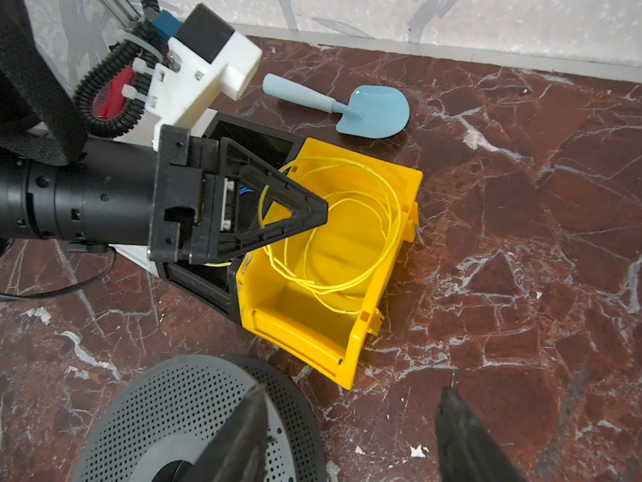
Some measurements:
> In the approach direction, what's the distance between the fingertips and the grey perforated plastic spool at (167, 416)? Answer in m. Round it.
0.11m
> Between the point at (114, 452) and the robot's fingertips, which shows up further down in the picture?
The point at (114, 452)
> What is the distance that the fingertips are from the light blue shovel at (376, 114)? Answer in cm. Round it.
35cm
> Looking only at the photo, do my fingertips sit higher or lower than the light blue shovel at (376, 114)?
Lower
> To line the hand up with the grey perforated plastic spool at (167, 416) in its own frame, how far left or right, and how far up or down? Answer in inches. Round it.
Left: 6in; down: 7in
